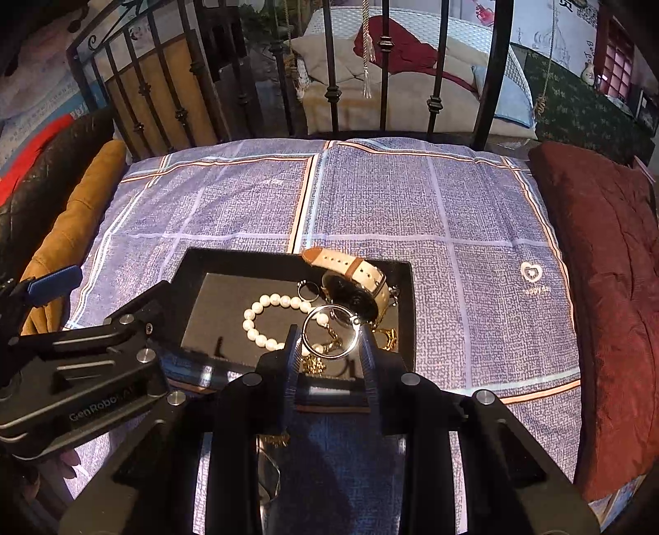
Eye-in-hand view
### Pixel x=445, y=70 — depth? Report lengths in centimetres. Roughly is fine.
89 cm

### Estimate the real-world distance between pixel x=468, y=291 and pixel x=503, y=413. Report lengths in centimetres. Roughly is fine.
17 cm

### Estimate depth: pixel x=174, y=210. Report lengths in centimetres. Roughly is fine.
30 cm

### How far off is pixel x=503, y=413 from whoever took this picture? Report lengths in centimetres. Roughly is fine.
5 cm

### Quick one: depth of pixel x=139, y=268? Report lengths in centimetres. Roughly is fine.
25 cm

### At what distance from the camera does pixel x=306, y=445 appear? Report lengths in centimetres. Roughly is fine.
15 cm

